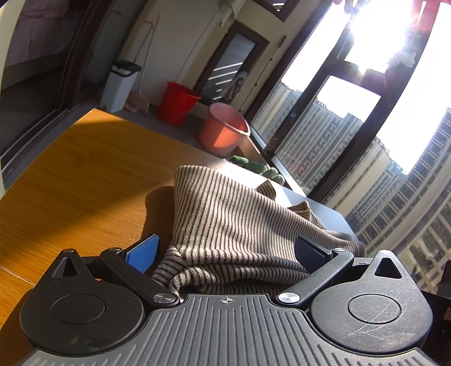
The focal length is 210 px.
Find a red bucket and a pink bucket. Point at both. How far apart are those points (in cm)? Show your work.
Red bucket: at (179, 99), depth ≈ 164.4 cm
Pink bucket: at (224, 129), depth ≈ 162.4 cm
Gap across the image ≈ 47.8 cm
Depth gap = 164.4 - 162.4 = 2.0 cm
Distance = sqrt(gap across the image^2 + depth gap^2) = sqrt(47.8^2 + 2.0^2) = 47.8 cm
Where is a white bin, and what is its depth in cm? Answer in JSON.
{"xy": [124, 71], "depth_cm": 119.0}
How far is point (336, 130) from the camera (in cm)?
122.3
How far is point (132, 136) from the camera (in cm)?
26.9
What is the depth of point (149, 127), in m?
1.505
